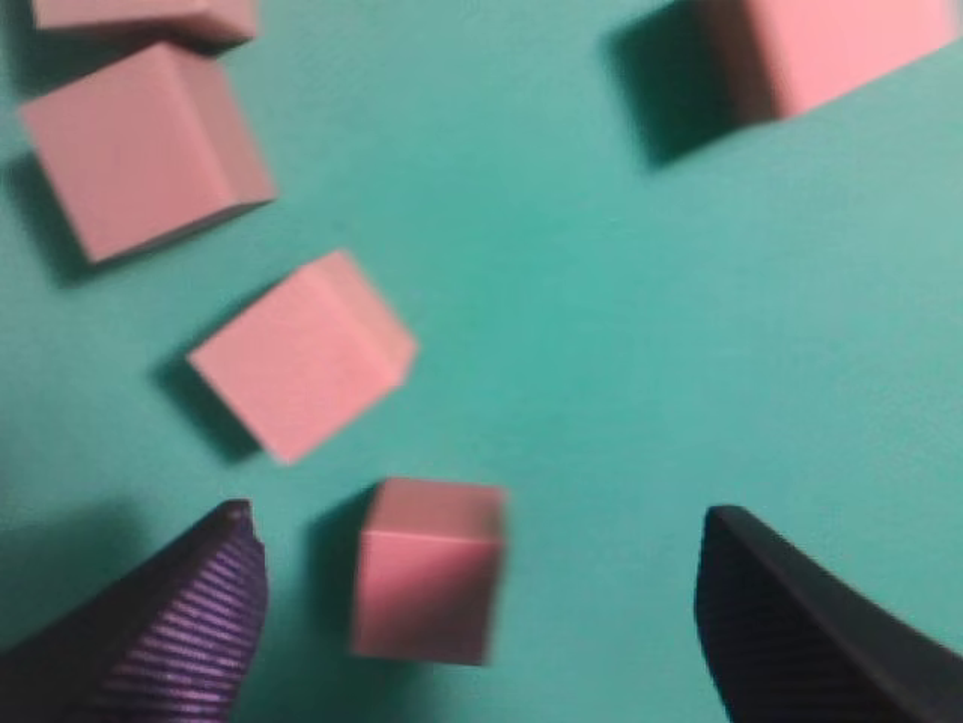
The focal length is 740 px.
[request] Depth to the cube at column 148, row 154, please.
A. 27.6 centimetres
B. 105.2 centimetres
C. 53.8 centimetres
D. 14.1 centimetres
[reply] D
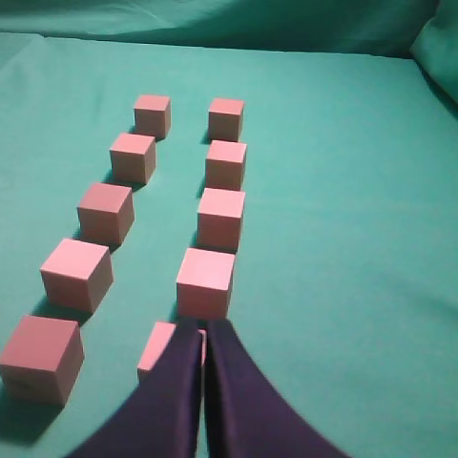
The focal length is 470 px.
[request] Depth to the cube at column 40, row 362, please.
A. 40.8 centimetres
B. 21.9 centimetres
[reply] B
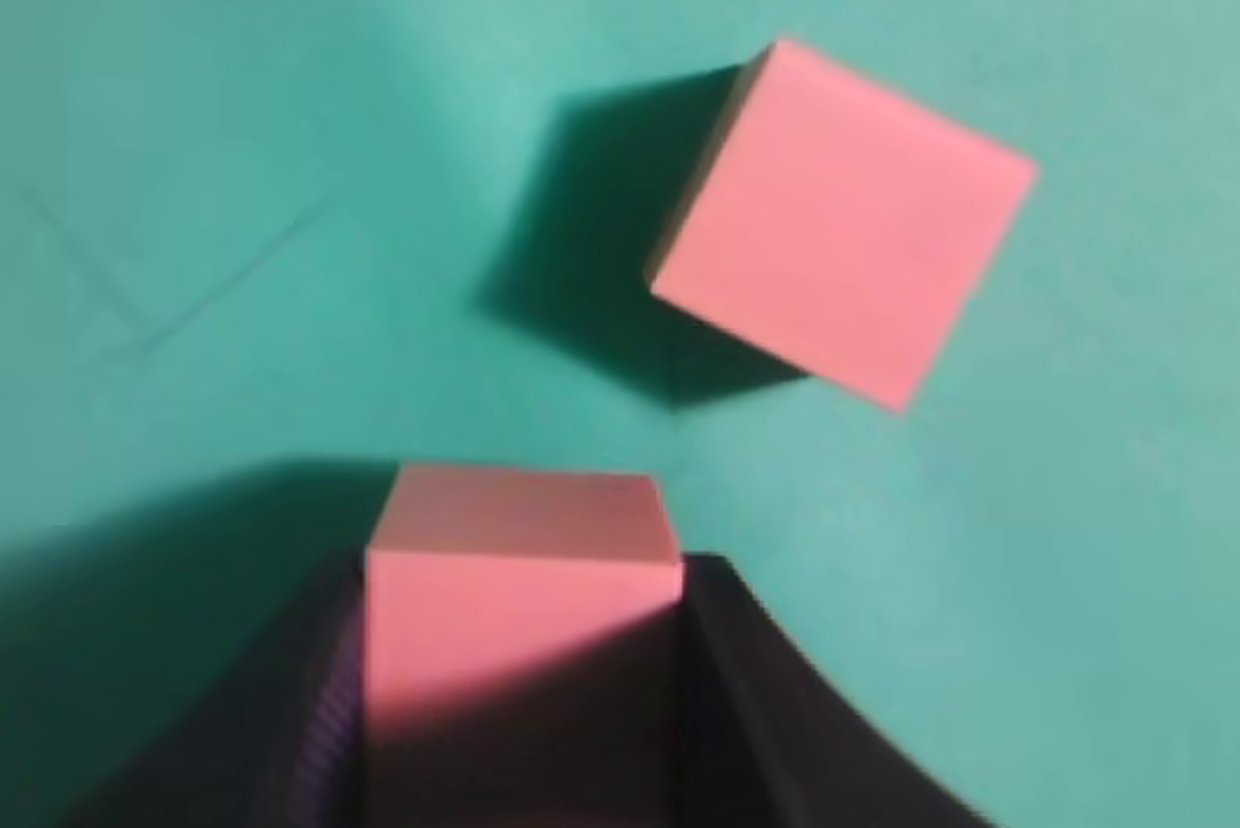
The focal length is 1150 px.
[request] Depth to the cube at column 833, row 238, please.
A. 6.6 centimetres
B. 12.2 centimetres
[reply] B
